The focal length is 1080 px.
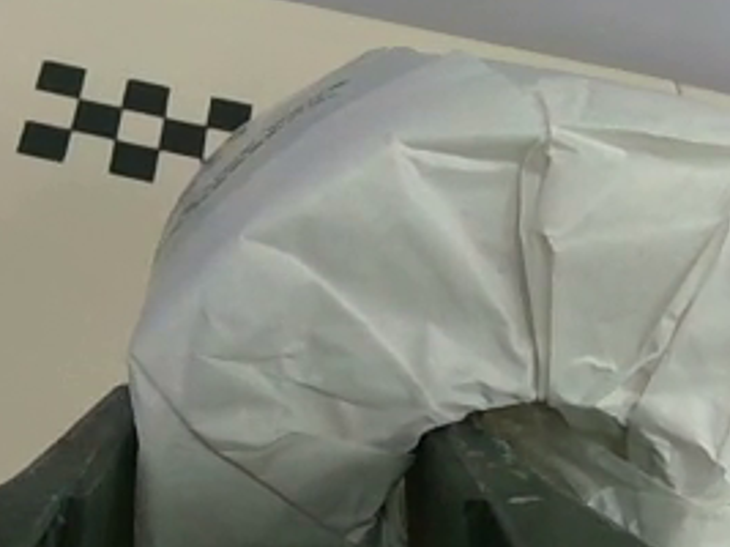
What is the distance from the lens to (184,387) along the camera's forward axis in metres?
0.114

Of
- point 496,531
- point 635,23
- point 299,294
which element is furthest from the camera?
point 635,23

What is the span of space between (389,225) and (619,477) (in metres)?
0.042

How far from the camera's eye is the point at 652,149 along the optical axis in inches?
4.61

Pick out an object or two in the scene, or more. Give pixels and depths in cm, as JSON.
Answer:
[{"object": "shelf board", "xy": [4, 321], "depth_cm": 24.9}]

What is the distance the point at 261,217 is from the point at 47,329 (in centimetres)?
15.4

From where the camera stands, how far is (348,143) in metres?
0.117

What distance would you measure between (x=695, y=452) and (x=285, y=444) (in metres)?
0.047

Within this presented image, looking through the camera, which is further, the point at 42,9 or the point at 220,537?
the point at 42,9

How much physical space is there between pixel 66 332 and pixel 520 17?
320 millimetres

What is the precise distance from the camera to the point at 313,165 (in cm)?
11.7

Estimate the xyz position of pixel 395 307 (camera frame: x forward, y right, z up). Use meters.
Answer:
(0.116, 0.003, -0.004)

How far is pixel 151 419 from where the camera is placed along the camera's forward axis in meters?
0.115

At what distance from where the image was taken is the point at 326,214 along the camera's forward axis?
0.113 meters

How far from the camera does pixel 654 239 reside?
11.7 cm

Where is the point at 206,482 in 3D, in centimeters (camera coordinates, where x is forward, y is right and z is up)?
(11.6, -1.7, -2.3)

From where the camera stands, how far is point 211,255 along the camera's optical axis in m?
0.114

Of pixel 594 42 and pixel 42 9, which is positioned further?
pixel 594 42
